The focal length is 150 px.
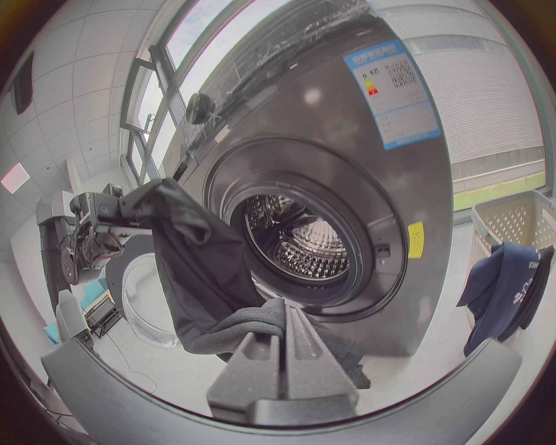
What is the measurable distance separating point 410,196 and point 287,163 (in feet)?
0.531

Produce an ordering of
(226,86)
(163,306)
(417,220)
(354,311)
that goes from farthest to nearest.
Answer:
(163,306)
(354,311)
(226,86)
(417,220)

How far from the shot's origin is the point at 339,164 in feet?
0.542

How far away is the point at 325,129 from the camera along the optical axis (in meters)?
0.149

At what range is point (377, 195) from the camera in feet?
0.519

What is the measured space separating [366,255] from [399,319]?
0.187 meters

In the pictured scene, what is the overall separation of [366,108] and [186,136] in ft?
1.065

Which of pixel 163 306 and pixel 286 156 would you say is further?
pixel 163 306

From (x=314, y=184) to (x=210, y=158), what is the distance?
0.202m

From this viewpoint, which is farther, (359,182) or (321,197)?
(321,197)

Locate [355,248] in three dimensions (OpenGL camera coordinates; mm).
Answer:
(116, -39, -210)

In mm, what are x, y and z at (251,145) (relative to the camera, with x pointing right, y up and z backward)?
(-41, 115, -208)

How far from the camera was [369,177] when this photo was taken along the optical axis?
152 millimetres

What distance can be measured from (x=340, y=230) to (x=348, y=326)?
0.289 m

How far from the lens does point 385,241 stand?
7.10 inches

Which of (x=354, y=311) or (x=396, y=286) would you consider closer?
(x=396, y=286)

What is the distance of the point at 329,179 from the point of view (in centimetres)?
18.5

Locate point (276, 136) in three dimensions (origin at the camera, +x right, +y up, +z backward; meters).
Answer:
(-0.003, 0.113, -0.183)

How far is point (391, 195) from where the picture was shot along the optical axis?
5.80 inches

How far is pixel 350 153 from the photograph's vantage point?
5.88 inches

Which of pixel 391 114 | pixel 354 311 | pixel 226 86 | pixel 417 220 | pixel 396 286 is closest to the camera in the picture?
pixel 391 114

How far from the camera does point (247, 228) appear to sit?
1.440ft

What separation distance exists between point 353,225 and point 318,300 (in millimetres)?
220
